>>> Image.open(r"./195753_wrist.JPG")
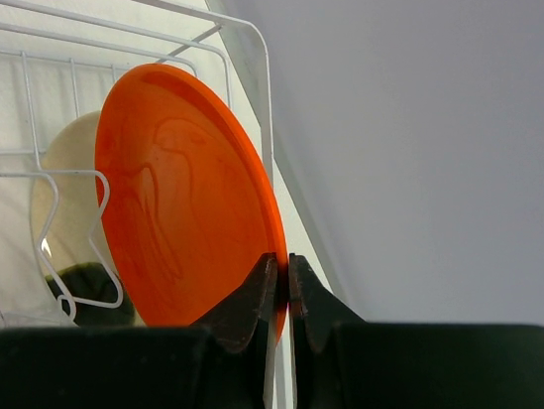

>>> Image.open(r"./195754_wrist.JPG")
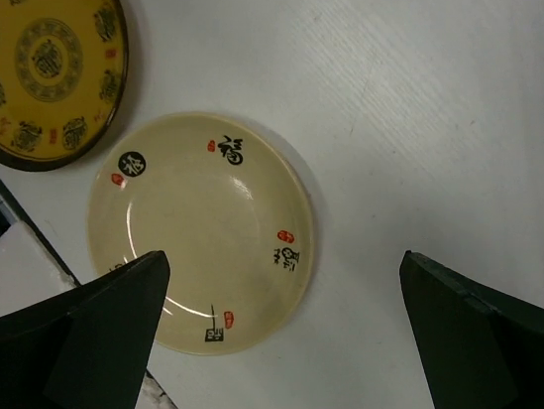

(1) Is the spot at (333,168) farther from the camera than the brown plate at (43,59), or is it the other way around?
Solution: Comparing the brown plate at (43,59) and the spot at (333,168), the more distant object is the brown plate at (43,59).
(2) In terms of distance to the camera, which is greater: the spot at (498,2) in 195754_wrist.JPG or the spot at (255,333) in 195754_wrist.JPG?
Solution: Of the spot at (498,2) in 195754_wrist.JPG and the spot at (255,333) in 195754_wrist.JPG, the one farther from the camera is the spot at (255,333) in 195754_wrist.JPG.
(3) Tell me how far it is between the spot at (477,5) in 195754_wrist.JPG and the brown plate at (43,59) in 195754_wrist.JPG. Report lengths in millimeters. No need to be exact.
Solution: Taking depth into account, the spot at (477,5) in 195754_wrist.JPG and the brown plate at (43,59) in 195754_wrist.JPG are 273 millimeters apart.
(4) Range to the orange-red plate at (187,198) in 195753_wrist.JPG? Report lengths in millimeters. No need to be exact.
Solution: The orange-red plate at (187,198) in 195753_wrist.JPG has a depth from the camera of 187 millimeters.
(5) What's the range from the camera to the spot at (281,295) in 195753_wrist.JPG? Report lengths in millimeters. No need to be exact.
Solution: The spot at (281,295) in 195753_wrist.JPG lies at roughly 99 millimeters from the camera.
